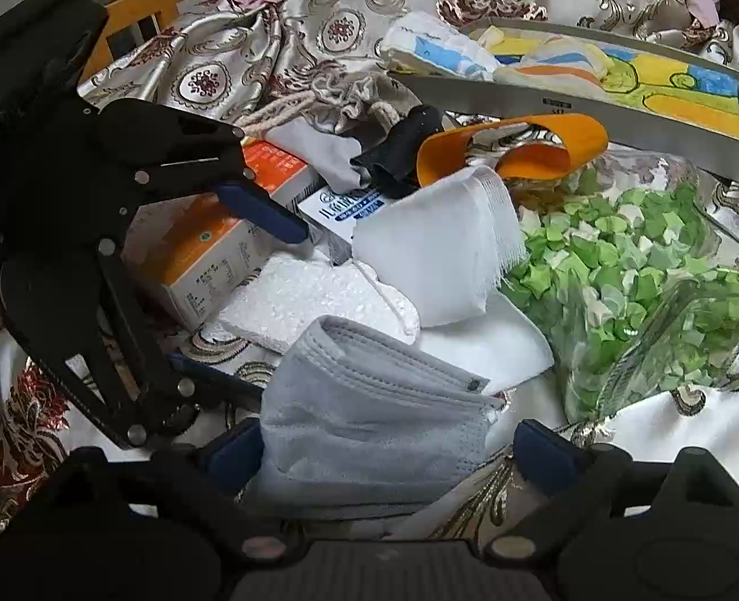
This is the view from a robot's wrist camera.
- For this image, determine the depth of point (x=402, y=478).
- Estimated at 13.0 cm.
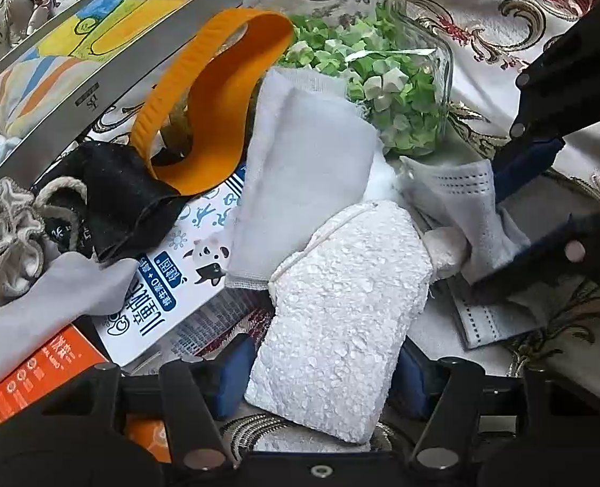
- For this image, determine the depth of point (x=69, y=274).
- Estimated at 14.6 cm.
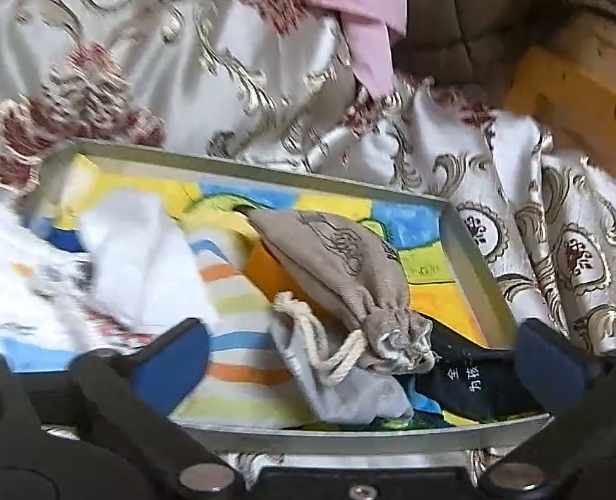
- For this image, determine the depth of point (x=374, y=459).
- Estimated at 29.6 cm.
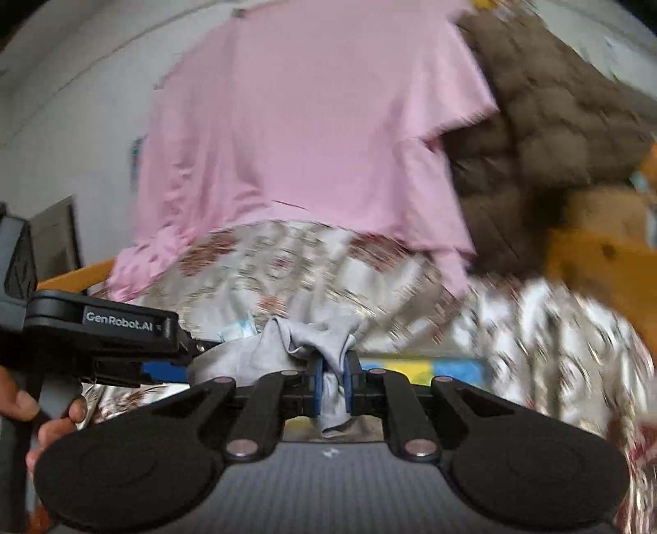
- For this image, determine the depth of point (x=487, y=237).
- Estimated at 53.5 cm.
